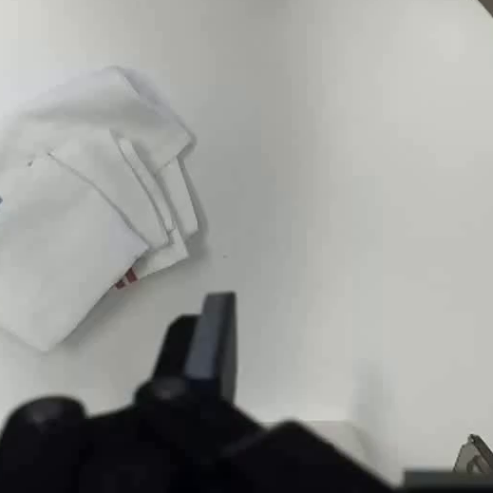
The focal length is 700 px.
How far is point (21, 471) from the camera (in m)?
0.09
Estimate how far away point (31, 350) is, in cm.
77.9
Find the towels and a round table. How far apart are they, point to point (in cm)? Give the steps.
Towels: pixel (53, 255), depth ≈ 70.6 cm
Round table: pixel (395, 140), depth ≈ 76.2 cm
Gap across the image ≈ 37.6 cm
Depth gap = 76.2 - 70.6 = 5.6 cm
Distance = sqrt(gap across the image^2 + depth gap^2) = sqrt(37.6^2 + 5.6^2) = 38.0 cm
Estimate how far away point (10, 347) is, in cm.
77.6
